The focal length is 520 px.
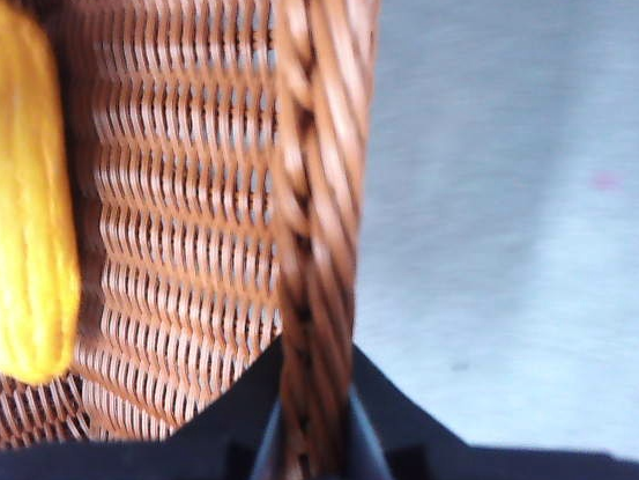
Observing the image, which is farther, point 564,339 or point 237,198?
point 564,339

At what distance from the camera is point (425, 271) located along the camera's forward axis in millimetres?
321

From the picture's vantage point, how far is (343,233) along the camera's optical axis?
8.9cm

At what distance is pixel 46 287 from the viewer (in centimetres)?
19.2

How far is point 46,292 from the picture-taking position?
0.19 m

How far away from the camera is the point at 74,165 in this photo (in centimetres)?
20.0

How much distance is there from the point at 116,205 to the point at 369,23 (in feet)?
0.46

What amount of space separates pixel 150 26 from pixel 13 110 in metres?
0.06

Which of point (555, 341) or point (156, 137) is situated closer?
point (156, 137)

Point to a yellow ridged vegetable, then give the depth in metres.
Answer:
(4, 186), 0.180 metres

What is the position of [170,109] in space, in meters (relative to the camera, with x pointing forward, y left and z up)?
(0.173, 0.049, 0.043)

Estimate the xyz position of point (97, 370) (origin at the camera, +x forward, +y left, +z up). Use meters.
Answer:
(0.212, 0.090, -0.053)

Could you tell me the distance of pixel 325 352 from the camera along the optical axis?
0.09 metres

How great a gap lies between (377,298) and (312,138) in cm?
25.0

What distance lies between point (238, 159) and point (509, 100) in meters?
0.20

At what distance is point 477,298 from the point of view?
316 millimetres

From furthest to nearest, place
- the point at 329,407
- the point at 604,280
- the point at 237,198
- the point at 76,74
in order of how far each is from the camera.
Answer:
1. the point at 604,280
2. the point at 76,74
3. the point at 237,198
4. the point at 329,407

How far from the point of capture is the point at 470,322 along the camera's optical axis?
12.52 inches
